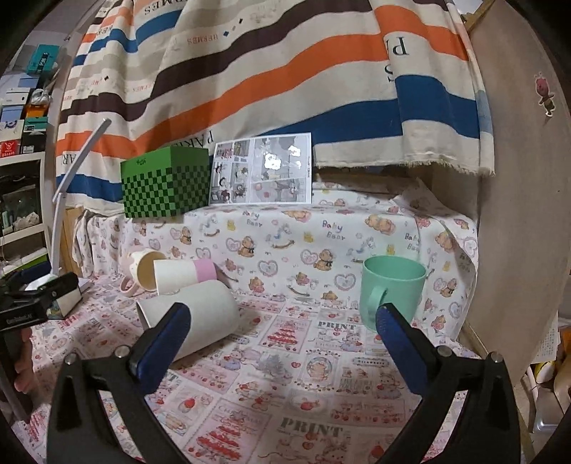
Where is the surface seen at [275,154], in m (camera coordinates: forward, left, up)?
(0.443, 0.018, 0.184)

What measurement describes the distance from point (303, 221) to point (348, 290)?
13.8cm

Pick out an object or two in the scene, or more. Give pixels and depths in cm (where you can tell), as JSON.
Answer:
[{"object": "wooden panel", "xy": [517, 213]}, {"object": "green mug", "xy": [392, 285], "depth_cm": 23.2}]

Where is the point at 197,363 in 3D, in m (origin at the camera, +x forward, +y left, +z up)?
(0.213, 0.102, -0.144)

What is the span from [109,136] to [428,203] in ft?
2.557

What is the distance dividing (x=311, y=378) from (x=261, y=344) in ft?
0.274

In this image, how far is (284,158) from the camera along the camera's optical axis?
0.439 metres

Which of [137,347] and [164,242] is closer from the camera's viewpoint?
[137,347]

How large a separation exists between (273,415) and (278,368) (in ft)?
0.212

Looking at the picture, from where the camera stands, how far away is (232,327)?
252mm

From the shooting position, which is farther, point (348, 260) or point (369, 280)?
point (348, 260)

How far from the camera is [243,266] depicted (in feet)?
1.266

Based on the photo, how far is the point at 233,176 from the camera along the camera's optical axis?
1.501ft

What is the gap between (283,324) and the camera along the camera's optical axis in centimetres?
29.6

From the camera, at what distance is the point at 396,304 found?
236 mm

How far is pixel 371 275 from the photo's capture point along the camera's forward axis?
25.1 cm

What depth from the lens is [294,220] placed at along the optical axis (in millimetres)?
337

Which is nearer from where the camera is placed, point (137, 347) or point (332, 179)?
point (137, 347)
